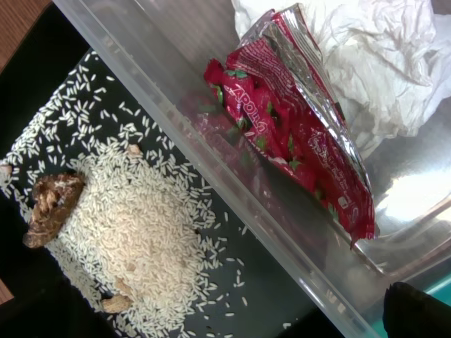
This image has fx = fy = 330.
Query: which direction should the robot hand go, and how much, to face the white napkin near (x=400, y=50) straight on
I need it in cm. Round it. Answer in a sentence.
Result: Slide 9 centimetres to the right and 6 centimetres up.
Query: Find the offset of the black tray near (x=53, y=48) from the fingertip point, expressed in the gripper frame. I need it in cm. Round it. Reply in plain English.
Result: Approximately 12 centimetres to the left, 6 centimetres up and 17 centimetres forward.
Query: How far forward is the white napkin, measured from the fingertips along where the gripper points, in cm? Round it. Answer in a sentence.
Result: That'd be 10 centimetres.
